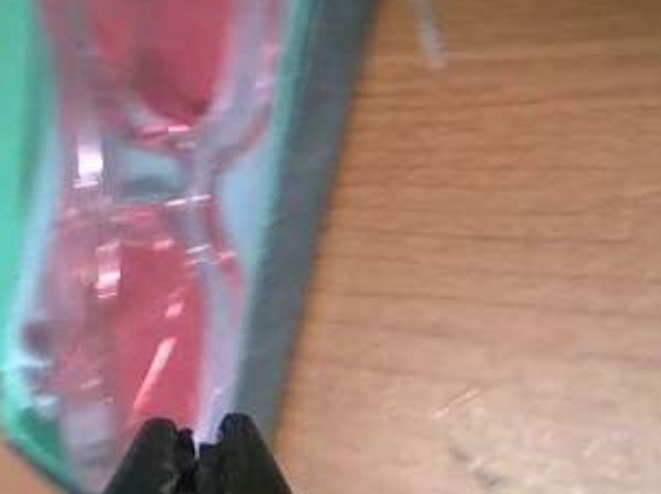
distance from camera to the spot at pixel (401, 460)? Approximately 16.1 cm
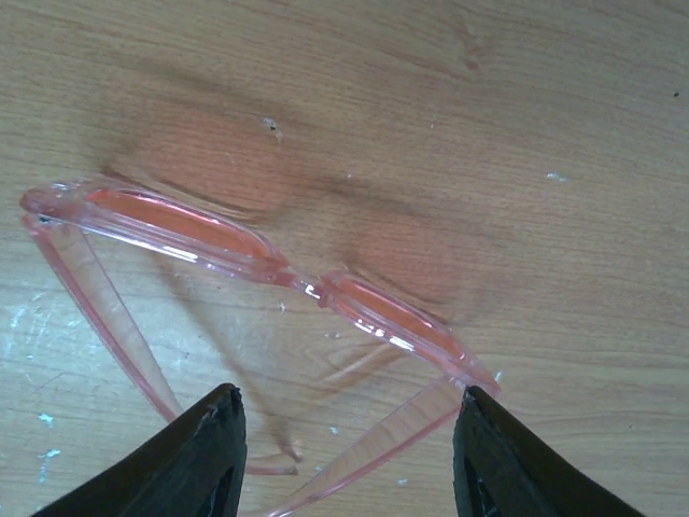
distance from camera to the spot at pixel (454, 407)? Approximately 18.8 cm
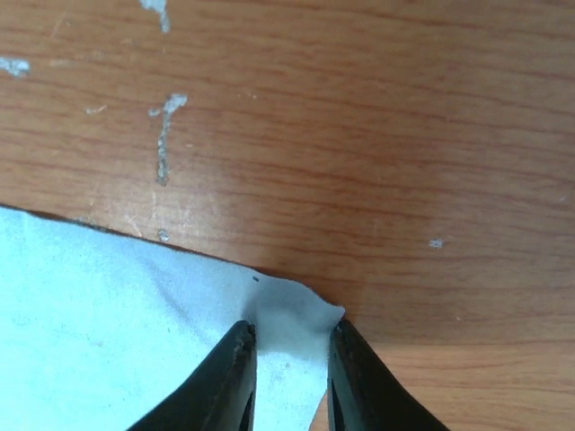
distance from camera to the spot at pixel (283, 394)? Approximately 10.5 cm
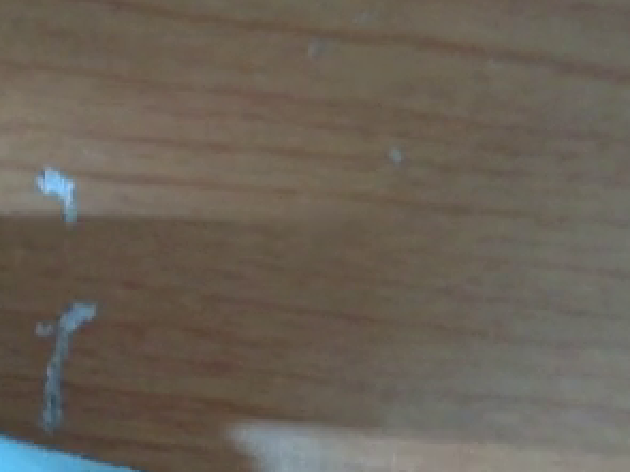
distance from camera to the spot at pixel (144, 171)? Approximately 10.4 cm
